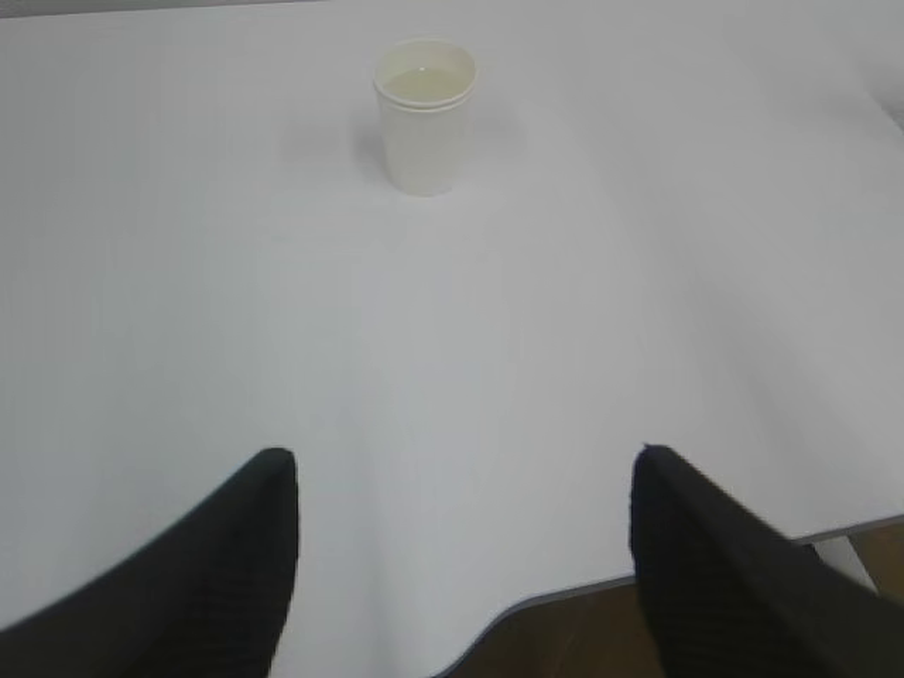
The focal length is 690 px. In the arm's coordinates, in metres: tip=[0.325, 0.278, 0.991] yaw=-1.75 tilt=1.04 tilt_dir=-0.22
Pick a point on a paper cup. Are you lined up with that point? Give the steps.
Paper cup: at (425, 115)
Where the gripper would land if lowered straight down: below the image
Gap right in the image ≈ -0.011 m
Gap up in the image ≈ 0.325 m
Image right, in the arm's axes = (cos(yaw), sin(yaw)) = (cos(-1.75), sin(-1.75)) = (-0.178, -0.984)
Image up, in the arm's axes = (-sin(yaw), cos(yaw)) = (0.984, -0.178)
Move = gap right · image right + gap up · image up = -0.011 · (-0.178, -0.984) + 0.325 · (0.984, -0.178) = (0.322, -0.047) m
Goal = tip + move = (0.325, 0.278) + (0.322, -0.047) = (0.647, 0.231) m
Distance to move = √(0.322² + (-0.047)²) = 0.325 m
Lined up (within 0.02 m)? 0.325 ≥ 0.02, so no
